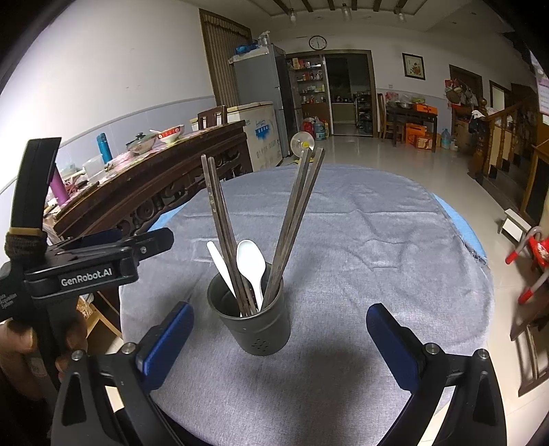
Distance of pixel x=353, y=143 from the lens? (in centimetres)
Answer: 336.6 centimetres from the camera.
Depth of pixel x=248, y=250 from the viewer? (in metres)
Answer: It's roughly 0.220 metres from the lens.
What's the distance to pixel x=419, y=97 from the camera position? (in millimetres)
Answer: The camera is 2712 millimetres from pixel x=419, y=97.
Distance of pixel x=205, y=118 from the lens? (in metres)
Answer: Its depth is about 1.384 metres.
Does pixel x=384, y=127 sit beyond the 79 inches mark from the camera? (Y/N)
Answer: Y
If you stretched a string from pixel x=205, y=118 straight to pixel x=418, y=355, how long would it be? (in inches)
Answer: Around 70.2 inches.
